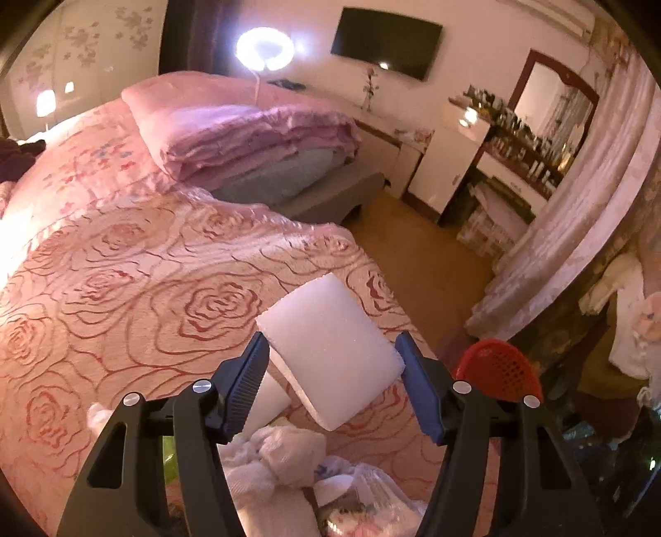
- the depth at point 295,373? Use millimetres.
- roughly 94 millimetres
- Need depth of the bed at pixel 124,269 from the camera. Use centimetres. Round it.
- roughly 22 centimetres
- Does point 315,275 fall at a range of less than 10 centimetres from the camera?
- no
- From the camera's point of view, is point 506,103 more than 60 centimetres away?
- yes
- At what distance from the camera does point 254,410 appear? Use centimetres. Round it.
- roughly 15 centimetres
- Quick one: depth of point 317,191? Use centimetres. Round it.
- roughly 98 centimetres
